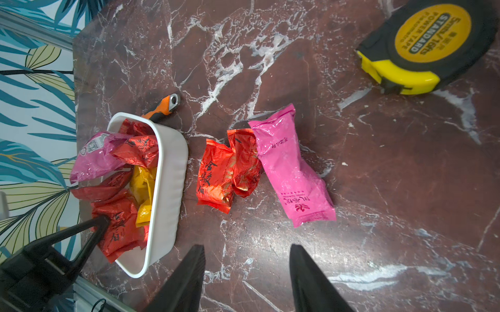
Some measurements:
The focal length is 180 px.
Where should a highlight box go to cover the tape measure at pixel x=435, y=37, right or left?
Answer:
right
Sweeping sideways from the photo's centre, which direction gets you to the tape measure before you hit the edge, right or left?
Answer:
right
